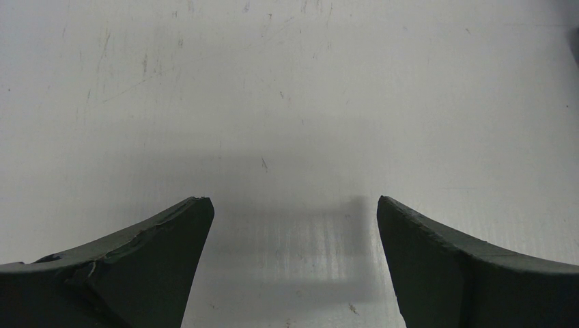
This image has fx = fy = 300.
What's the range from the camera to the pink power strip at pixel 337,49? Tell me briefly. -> I can't see the pink power strip here.
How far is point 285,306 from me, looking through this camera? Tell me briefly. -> The camera is separated from point 285,306 by 0.151 metres.
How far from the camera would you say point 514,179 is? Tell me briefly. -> The camera is separated from point 514,179 by 0.176 metres.
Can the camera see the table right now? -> yes
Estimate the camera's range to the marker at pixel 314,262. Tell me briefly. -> I don't see the marker anywhere in the frame.
